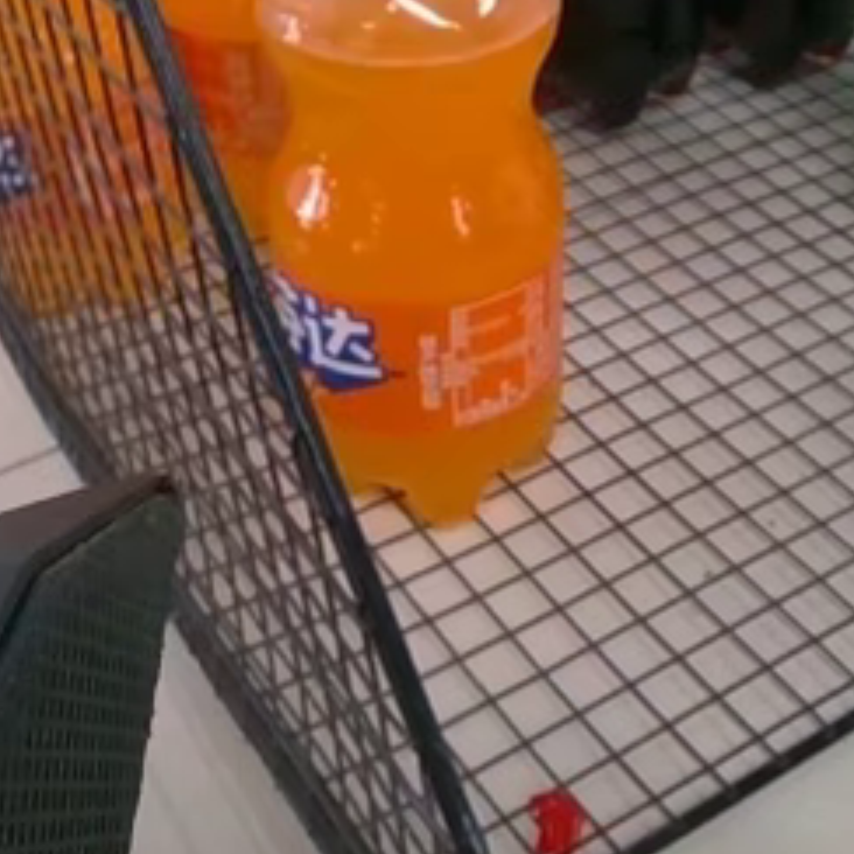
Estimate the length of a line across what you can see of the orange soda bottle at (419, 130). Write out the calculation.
Real span ≈ 4.7 cm
Edge pixels: (287, 133), (539, 129)
Span in pixels = √((539 - 287)² + (133 - 129)²) = 252 px
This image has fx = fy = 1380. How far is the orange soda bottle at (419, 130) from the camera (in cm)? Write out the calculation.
Distance from the camera = focal length × real span / span in pixels = 1380 × 4.7 / 252 = 25.7 cm
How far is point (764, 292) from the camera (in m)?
0.372
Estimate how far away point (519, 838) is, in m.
0.246
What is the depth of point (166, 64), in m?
0.153
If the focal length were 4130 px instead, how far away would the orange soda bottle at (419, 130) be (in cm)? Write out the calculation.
Distance from the camera = focal length × real span / span in pixels = 4130 × 4.7 / 252 = 77.0 cm
